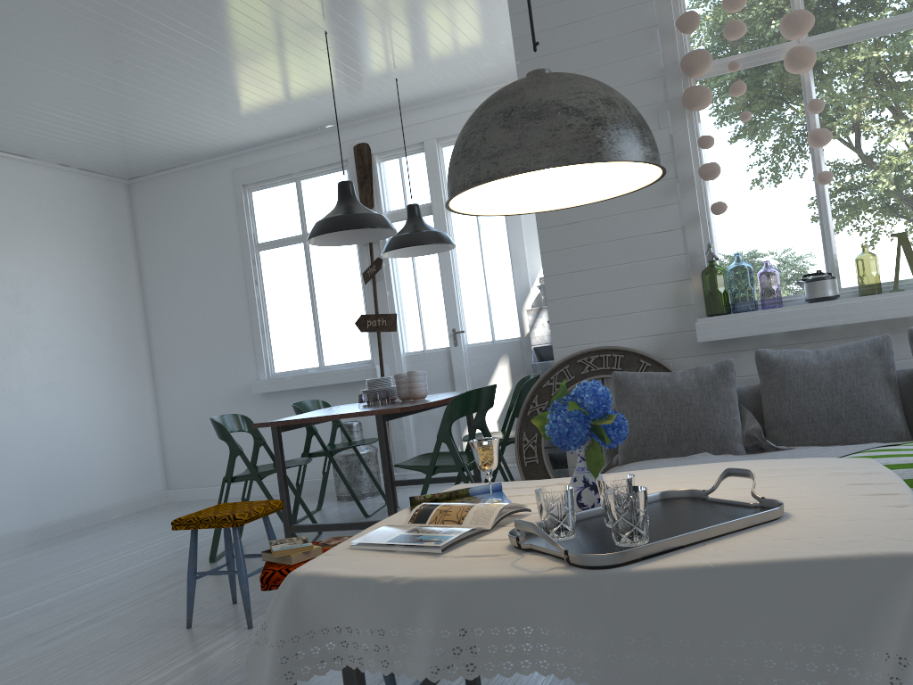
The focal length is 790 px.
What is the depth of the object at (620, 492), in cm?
190.6
